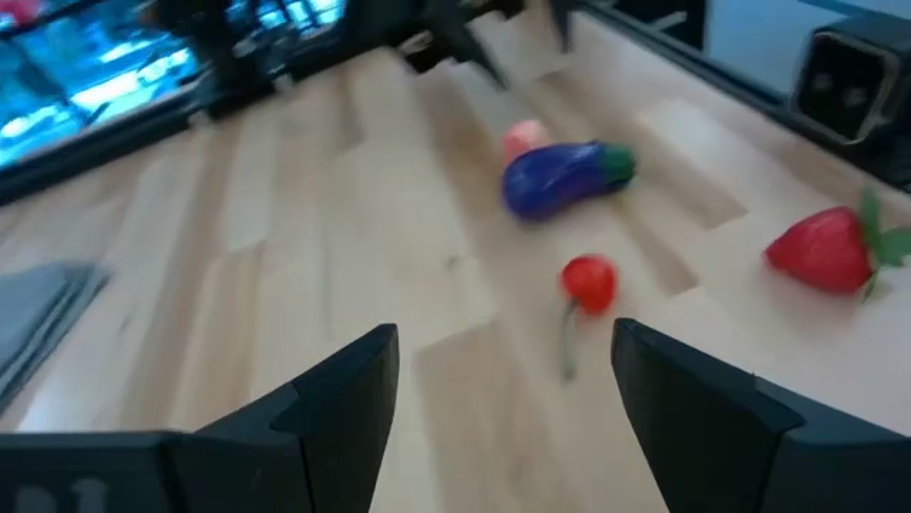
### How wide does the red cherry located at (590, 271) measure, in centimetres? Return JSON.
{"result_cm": 2.5}

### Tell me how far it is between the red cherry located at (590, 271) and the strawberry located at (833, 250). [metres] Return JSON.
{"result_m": 0.091}

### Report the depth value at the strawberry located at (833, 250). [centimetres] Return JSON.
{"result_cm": 17.4}

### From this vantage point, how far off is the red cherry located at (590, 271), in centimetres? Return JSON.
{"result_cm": 20.4}

